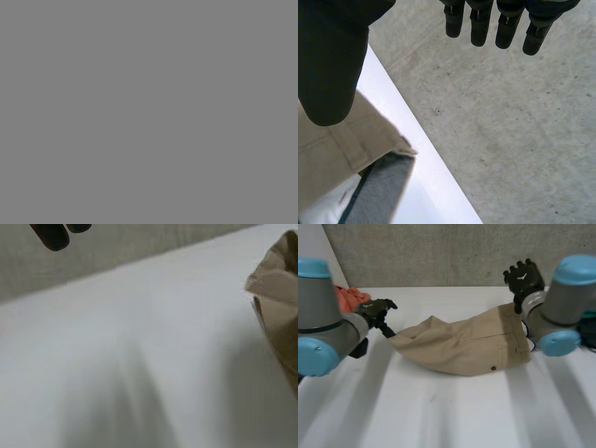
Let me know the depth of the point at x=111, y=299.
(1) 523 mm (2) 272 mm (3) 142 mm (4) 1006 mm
1
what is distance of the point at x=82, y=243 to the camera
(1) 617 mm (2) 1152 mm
1
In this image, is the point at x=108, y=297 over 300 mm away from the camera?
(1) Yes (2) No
1
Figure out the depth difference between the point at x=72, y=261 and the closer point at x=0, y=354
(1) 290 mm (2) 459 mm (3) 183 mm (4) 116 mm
3
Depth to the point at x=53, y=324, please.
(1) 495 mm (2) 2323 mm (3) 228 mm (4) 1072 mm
1
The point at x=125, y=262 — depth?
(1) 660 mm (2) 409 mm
1
